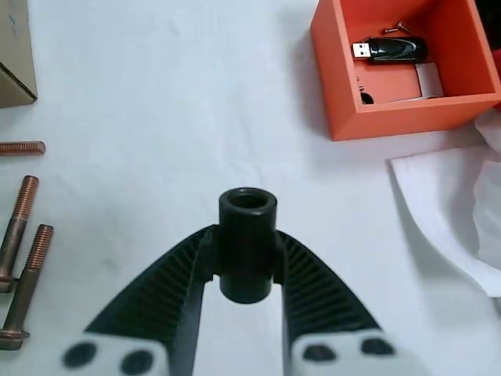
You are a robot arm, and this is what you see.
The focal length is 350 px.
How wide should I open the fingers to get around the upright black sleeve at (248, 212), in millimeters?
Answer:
It's about 23 millimeters across.
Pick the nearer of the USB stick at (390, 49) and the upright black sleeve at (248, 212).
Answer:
The upright black sleeve, it seems.
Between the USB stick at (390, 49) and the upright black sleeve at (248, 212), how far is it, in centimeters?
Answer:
Somewhere around 21.7 centimeters.
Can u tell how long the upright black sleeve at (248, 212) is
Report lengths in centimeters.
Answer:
4.4 centimeters or so.
